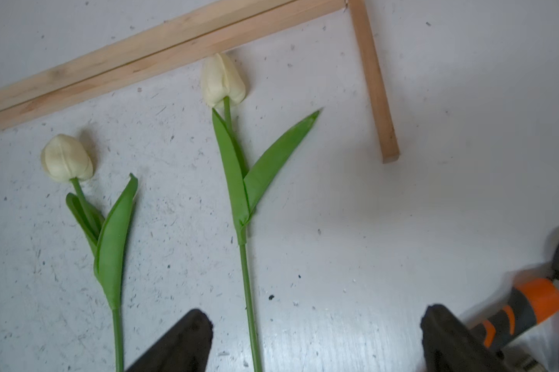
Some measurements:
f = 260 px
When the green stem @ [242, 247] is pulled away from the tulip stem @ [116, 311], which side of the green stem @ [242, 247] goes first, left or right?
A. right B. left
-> A
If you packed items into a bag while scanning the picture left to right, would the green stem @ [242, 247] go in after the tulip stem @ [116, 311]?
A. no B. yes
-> B
